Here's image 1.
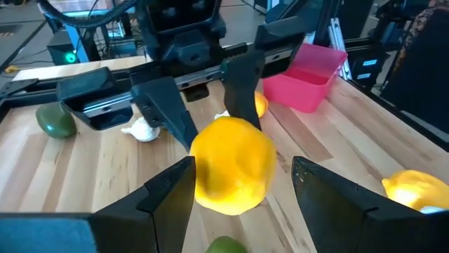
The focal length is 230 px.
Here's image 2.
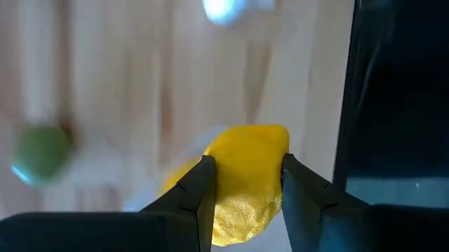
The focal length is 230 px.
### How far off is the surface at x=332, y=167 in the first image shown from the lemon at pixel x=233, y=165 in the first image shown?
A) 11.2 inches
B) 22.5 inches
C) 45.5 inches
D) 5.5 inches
A

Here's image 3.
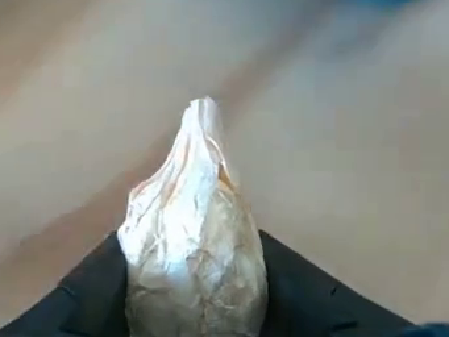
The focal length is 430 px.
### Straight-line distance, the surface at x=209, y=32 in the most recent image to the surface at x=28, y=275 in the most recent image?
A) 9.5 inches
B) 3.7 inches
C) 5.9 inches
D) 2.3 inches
B

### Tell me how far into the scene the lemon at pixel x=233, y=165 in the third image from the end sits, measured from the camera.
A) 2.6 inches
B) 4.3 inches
B

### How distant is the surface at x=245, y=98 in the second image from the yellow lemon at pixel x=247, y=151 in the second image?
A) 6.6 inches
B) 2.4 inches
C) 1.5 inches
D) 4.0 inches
A

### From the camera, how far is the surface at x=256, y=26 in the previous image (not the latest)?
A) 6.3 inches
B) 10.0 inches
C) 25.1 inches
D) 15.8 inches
B

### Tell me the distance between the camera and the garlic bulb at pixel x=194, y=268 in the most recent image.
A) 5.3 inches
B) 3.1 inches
B

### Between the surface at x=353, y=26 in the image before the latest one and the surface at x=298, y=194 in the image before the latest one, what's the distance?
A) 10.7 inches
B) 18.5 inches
A

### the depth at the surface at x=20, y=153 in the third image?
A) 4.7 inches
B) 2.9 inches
A

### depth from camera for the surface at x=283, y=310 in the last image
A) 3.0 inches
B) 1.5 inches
A

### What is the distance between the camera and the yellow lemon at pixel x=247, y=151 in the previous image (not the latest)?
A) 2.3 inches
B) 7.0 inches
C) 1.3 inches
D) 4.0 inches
D

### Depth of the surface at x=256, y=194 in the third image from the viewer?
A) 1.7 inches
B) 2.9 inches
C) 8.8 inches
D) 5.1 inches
D

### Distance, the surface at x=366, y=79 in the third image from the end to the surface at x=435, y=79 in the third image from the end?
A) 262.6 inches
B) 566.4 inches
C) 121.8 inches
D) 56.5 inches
D

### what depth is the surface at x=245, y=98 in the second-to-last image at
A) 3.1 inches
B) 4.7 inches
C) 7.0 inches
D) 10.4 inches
D

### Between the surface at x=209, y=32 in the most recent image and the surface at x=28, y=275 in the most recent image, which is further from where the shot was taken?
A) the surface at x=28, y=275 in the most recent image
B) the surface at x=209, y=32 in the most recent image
B

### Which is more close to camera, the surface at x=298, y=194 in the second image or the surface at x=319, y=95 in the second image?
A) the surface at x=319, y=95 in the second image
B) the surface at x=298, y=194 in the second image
B

